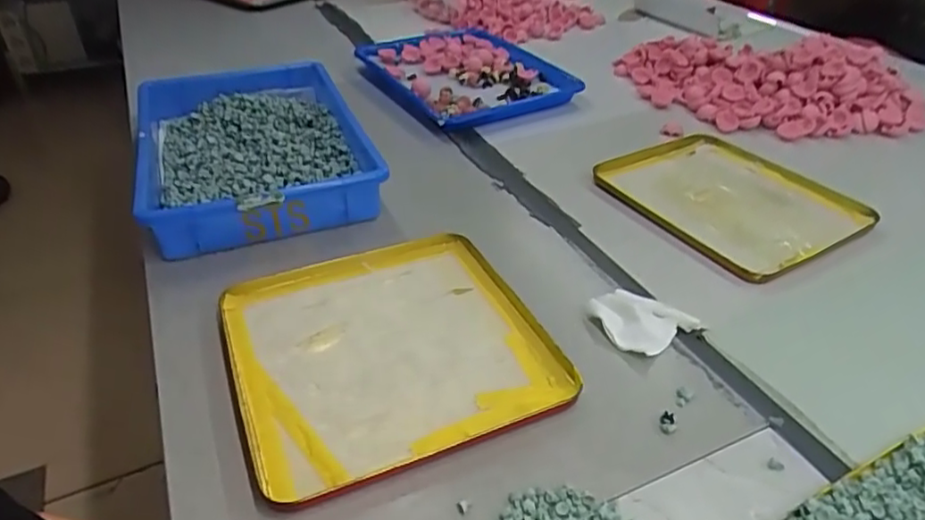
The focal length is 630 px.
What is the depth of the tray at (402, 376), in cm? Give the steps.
Edge pixels: (252, 477), (570, 359)
Actual span ≈ 28.0 cm
Span in the image = √((570 - 252)² + (477 - 359)²) = 339 px
Depth = focal length × actual span / span in the image = 630 × 28.0 / 339 = 52.0 cm
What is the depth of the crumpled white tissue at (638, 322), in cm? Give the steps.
Edge pixels: (598, 296), (701, 329)
Actual span ≈ 9.3 cm
Span in the image = √((701 - 598)² + (329 - 296)²) = 108 px
Depth = focal length × actual span / span in the image = 630 × 9.3 / 108 = 54.2 cm
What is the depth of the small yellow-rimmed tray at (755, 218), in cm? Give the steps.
Edge pixels: (594, 166), (880, 218)
Actual span ≈ 31.9 cm
Span in the image = √((880 - 594)² + (218 - 166)²) = 291 px
Depth = focal length × actual span / span in the image = 630 × 31.9 / 291 = 69.1 cm
